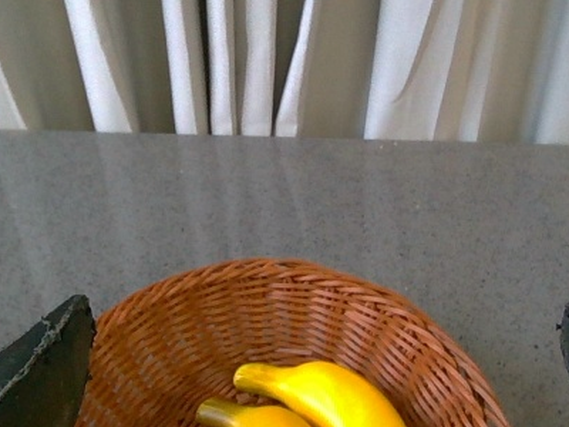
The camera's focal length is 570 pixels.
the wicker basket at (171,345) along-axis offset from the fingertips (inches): 6.7
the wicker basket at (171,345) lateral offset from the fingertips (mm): left 74
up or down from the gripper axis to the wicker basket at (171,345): down
